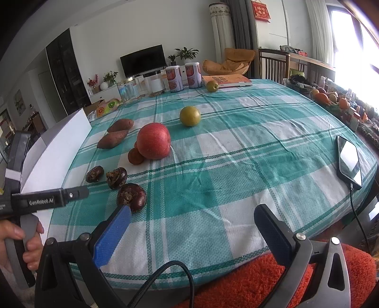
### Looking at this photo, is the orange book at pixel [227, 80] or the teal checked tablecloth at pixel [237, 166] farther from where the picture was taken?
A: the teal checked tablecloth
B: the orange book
B

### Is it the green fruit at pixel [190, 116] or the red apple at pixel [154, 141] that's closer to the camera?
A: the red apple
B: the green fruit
A

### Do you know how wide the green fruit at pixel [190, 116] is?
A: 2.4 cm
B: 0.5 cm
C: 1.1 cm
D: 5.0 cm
D

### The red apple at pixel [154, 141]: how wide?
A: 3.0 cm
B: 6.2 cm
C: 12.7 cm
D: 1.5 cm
B

